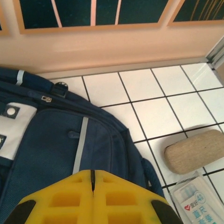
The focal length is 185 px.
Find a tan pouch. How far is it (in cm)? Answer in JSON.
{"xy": [197, 151], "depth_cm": 36.6}
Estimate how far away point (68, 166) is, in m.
0.30
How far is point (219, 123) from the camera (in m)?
0.46
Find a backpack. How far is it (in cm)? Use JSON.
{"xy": [34, 154], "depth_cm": 30.0}
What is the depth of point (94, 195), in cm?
6.6
